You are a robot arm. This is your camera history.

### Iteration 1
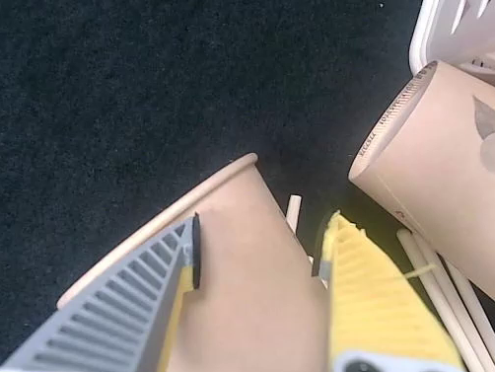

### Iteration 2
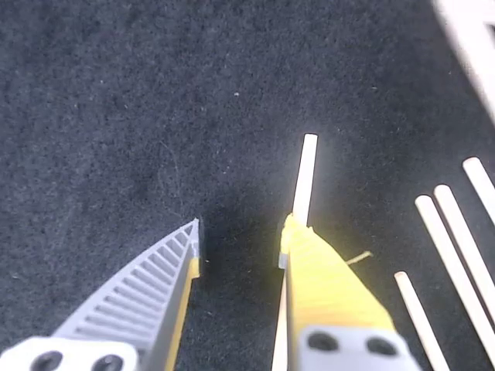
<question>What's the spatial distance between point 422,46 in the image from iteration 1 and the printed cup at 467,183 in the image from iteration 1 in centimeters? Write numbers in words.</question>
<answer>seven centimetres</answer>
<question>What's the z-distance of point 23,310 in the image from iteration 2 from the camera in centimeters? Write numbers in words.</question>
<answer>twelve centimetres</answer>
